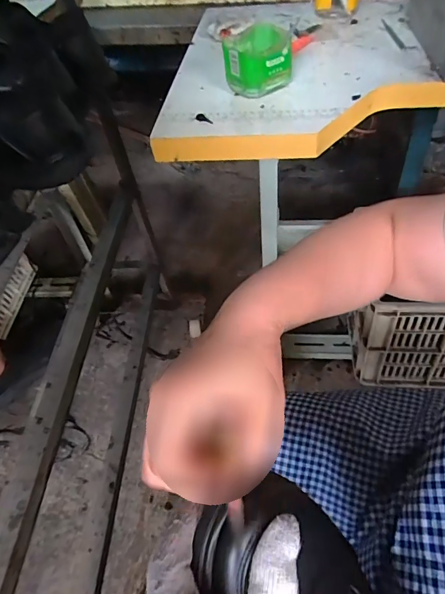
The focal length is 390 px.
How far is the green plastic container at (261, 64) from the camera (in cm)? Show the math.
Endpoints: (256, 22), (256, 98)
Actual size ≈ 11.0 cm
Apparent size = 98 - 22 = 76 px
Depth = focal length · actual size / apparent size = 390 · 11.0 / 76 = 56.4 cm
